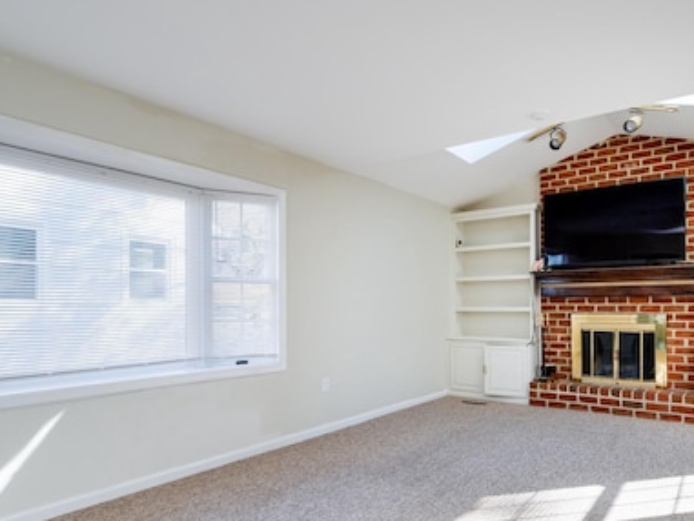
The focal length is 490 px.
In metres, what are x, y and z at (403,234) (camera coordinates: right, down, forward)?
(0.63, -0.27, 5.21)

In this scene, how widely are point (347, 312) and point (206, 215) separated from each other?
4.71 ft

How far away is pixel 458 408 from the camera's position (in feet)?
16.0

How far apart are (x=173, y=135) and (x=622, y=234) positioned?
13.0 ft

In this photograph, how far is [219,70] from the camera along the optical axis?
281 cm

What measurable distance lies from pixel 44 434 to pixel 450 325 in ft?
13.5

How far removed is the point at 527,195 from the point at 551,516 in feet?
12.9

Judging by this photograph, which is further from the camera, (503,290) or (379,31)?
(503,290)

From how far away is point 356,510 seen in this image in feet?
8.31

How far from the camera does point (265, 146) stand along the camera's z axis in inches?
155

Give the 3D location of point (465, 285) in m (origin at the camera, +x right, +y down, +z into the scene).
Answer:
(1.50, 0.31, 5.93)

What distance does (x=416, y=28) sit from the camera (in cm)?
227

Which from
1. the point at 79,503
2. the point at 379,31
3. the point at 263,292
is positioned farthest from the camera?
the point at 263,292

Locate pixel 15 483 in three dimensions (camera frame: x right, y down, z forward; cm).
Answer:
(-161, 113, 267)

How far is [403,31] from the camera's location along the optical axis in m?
2.31

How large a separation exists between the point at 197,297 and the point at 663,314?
4207 millimetres

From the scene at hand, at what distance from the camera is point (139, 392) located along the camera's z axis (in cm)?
317

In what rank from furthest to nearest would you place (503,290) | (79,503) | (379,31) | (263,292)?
(503,290) → (263,292) → (79,503) → (379,31)

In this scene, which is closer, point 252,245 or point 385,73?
point 385,73

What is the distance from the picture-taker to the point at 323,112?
3.27 m

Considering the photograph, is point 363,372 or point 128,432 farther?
point 363,372

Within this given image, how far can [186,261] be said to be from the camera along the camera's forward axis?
3.75 m

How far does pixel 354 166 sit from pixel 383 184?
2.05 ft
